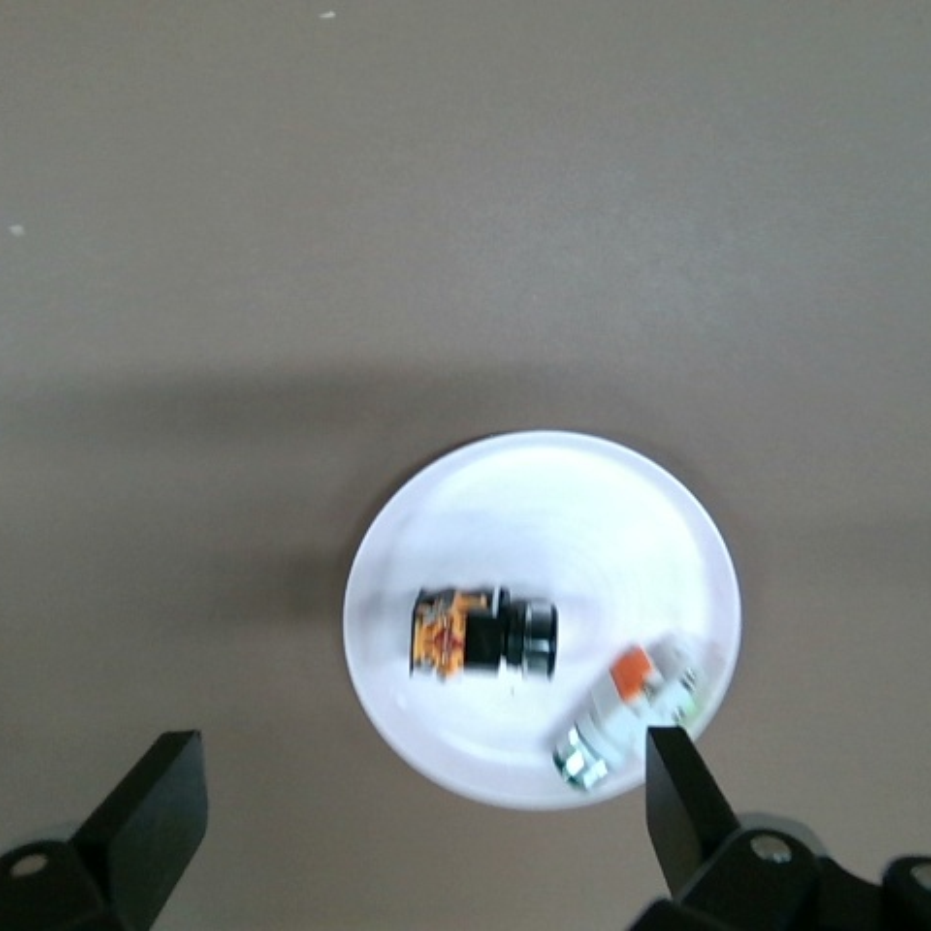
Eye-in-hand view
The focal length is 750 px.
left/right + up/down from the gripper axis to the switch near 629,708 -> Right 8.3 cm and down 7.0 cm
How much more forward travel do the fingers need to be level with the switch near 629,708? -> 17.0 cm
